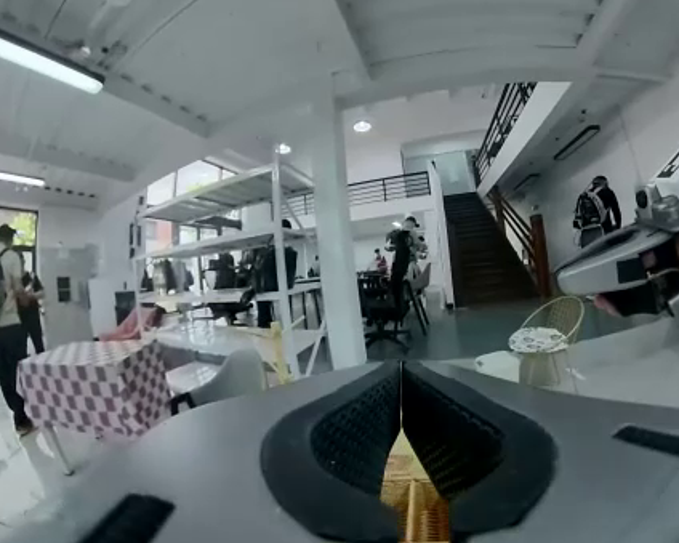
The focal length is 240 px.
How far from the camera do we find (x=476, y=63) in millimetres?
1337

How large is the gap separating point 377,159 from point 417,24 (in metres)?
6.213

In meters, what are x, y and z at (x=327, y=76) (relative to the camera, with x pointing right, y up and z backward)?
(-0.194, 1.756, -1.824)

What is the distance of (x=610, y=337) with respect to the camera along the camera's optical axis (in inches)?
48.47

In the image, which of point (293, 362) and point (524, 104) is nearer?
point (293, 362)

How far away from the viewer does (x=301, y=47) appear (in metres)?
1.497

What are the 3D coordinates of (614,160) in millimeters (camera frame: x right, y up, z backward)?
(3739, 1469, -1777)

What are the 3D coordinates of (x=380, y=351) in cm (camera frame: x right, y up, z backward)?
(37.1, -77.7, -228.4)

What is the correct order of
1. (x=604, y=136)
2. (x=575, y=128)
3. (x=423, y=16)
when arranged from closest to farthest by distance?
1. (x=423, y=16)
2. (x=604, y=136)
3. (x=575, y=128)

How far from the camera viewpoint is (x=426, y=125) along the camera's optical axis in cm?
625.6

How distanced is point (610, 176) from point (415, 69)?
10.848 feet

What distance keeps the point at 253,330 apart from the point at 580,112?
4813 mm

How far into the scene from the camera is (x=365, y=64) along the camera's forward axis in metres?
1.541

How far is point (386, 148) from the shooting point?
22.779 ft

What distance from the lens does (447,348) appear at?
2.033m

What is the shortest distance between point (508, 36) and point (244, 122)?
2.636 m

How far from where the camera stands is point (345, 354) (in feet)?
6.363

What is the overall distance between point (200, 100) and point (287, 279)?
6.852 feet

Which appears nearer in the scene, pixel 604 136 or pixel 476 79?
pixel 476 79

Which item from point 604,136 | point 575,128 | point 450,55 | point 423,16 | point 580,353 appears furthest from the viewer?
point 575,128

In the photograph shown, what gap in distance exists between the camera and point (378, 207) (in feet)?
23.111

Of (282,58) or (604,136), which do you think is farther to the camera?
(604,136)

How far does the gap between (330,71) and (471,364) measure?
9.156 ft
